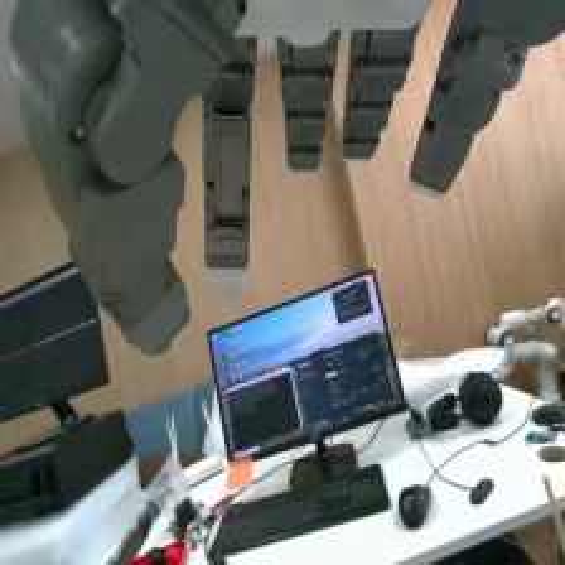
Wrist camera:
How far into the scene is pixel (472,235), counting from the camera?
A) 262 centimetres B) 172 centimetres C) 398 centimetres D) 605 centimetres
A
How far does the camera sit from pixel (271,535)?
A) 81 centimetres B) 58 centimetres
A
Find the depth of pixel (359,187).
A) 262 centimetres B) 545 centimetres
A
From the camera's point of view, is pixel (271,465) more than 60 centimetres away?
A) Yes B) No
A
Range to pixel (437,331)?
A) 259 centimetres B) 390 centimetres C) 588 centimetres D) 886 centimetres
A
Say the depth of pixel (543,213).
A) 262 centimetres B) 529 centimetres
A
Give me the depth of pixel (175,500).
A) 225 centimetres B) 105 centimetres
B
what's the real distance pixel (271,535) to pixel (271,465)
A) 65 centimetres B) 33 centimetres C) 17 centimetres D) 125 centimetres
B
